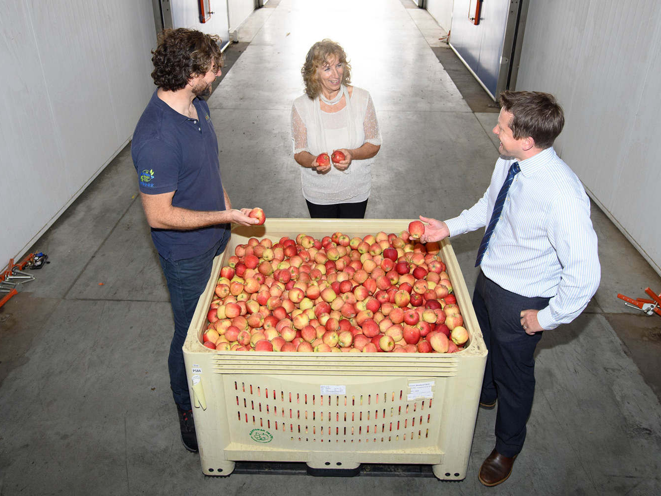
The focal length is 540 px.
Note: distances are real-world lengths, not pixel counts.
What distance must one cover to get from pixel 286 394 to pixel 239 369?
249 mm

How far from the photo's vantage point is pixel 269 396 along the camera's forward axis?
2.50m

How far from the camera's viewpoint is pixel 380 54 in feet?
39.4

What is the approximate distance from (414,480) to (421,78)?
8829 mm

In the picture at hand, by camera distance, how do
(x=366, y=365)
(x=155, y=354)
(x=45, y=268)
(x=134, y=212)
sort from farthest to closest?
(x=134, y=212), (x=45, y=268), (x=155, y=354), (x=366, y=365)

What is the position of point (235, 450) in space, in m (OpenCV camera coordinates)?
(-0.48, 1.02, 2.72)

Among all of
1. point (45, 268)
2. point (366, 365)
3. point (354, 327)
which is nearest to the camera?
point (366, 365)

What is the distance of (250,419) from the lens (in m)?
2.62

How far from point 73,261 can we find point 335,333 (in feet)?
10.8

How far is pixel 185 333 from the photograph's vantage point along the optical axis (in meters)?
3.00

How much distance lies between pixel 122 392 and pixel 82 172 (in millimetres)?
3466

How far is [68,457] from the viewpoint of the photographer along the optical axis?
313 cm

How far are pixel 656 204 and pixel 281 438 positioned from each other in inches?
157

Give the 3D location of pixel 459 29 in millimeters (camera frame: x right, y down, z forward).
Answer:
(2844, -4827, 11843)

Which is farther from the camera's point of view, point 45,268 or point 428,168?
point 428,168

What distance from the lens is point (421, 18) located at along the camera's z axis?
16.1m

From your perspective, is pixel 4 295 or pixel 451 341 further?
pixel 4 295

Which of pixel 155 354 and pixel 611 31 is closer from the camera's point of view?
pixel 155 354

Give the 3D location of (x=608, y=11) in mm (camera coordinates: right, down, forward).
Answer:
(2974, -2526, 5720)

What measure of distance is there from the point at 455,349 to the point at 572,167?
15.5 ft

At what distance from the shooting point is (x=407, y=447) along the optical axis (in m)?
2.68

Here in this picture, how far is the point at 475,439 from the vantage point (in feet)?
10.7

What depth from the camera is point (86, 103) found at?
6.15 meters
